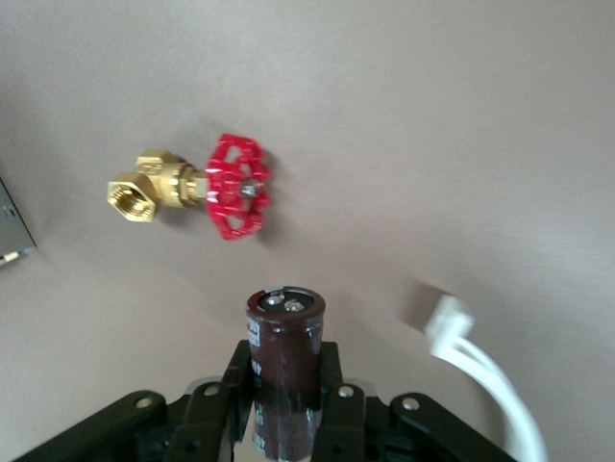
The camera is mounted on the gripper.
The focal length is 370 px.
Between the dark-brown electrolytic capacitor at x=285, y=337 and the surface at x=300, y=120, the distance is 120 mm.
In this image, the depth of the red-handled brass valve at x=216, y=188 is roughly 162 mm.
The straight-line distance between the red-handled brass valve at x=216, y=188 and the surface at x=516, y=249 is 156 mm.
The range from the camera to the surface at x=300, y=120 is 198 mm.
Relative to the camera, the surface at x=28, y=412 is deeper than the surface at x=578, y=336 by 61 mm.
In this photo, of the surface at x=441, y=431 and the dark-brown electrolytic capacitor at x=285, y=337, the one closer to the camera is the surface at x=441, y=431.
